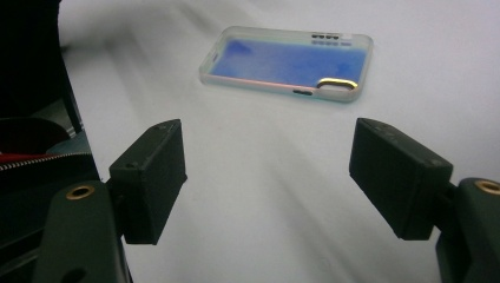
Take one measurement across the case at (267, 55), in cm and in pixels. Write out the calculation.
Physical size: about 15.3 cm
Opposite edges: (212, 48), (366, 70)
Size in pixels = sqrt((366 - 212)^2 + (70 - 48)^2) = 156 px
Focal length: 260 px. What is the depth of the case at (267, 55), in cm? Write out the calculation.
Distance = focal length * physical size / size in pixels = 260 * 15.3 / 156 = 25.5 cm
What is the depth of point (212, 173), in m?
0.188
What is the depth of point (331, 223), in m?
0.151
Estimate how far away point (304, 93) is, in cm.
21.0
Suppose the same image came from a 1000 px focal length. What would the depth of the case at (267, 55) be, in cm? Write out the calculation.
Distance = focal length * physical size / size in pixels = 1000 * 15.3 / 156 = 98.1 cm
